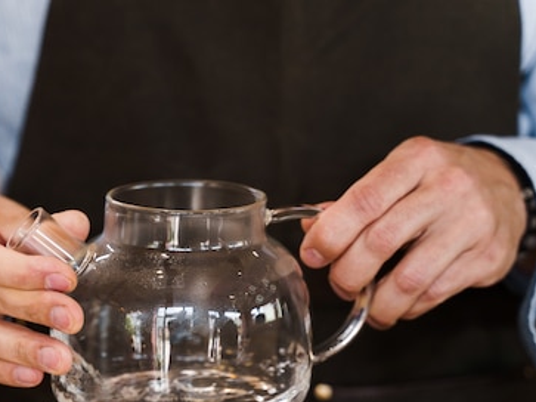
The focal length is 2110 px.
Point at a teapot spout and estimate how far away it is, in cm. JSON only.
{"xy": [49, 241], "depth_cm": 100.0}
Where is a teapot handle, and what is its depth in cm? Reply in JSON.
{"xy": [358, 302], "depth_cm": 107.1}
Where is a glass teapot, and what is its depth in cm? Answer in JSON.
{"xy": [188, 311], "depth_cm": 98.7}
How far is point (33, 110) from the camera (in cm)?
127.3
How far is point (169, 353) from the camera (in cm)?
100.4
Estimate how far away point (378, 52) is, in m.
1.24
